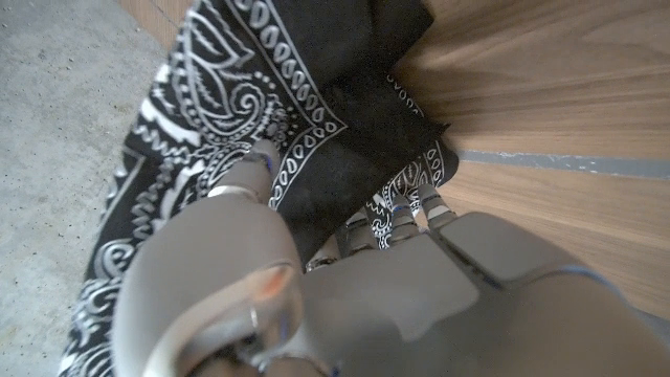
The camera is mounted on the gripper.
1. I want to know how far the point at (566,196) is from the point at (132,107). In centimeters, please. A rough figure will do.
90
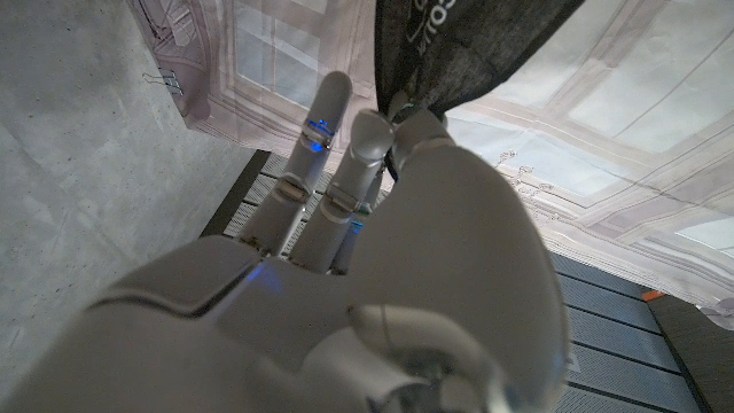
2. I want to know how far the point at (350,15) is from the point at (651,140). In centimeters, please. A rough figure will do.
46
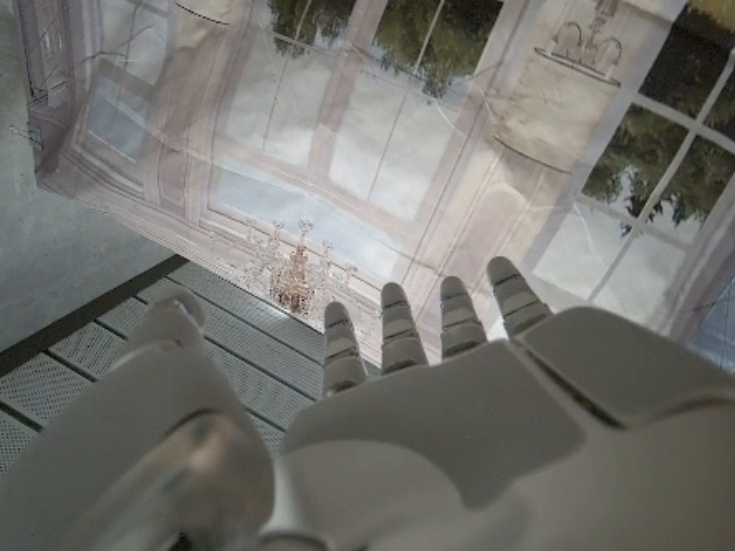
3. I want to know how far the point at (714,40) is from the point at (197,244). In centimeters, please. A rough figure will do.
84
